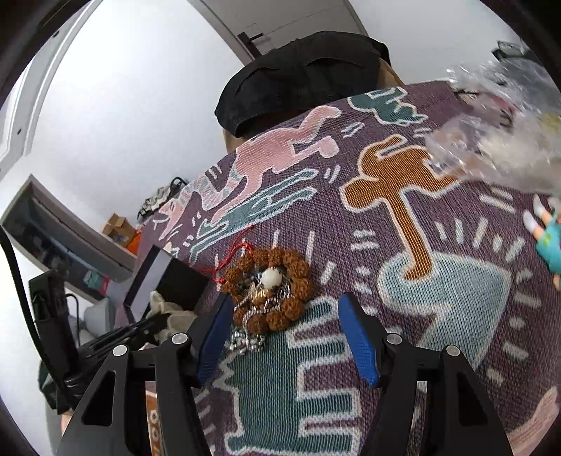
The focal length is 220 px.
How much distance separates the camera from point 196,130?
4.709 feet

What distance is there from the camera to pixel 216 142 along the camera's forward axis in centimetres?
155.4

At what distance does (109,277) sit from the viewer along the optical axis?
249.1cm

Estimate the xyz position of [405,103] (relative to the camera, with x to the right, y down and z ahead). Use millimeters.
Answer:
(193, -219, 251)

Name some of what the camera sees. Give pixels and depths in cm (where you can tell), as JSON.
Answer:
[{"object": "brown bracelet", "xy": [281, 302]}, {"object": "small teal figurine", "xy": [551, 238]}, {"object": "box", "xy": [164, 277], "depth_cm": 22.4}]

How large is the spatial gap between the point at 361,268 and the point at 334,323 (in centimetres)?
5.1

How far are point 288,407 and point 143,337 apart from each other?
5.65 inches

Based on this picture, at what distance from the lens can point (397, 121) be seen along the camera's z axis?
0.246 m

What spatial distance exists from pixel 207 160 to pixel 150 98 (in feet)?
2.496

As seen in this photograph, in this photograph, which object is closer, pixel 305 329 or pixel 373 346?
pixel 373 346

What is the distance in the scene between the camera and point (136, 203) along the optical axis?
189.7cm

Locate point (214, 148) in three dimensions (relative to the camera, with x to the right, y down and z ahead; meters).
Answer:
(-0.567, -0.762, 1.587)

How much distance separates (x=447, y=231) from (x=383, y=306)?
0.085 m

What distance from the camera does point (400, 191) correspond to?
7.43 inches

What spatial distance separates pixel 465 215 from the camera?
0.138 metres

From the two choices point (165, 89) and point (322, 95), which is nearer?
point (322, 95)

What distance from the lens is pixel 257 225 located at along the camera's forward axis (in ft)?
0.901
